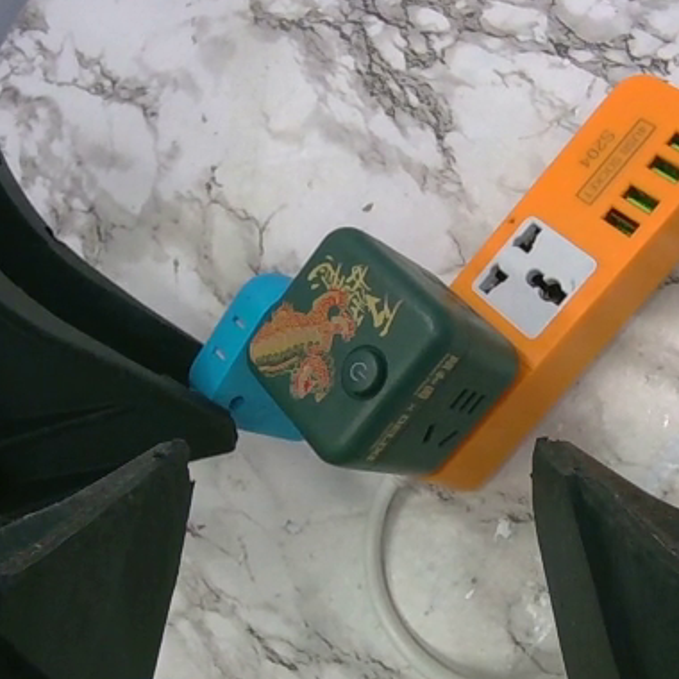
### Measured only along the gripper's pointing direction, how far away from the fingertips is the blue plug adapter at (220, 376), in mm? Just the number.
68

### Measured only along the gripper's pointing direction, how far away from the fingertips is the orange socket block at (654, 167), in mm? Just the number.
119

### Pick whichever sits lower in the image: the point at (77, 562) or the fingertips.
The point at (77, 562)

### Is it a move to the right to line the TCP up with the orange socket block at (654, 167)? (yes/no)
Yes

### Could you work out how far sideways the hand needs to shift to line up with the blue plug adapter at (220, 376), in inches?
left by 2.0

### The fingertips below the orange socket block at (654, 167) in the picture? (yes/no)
Yes

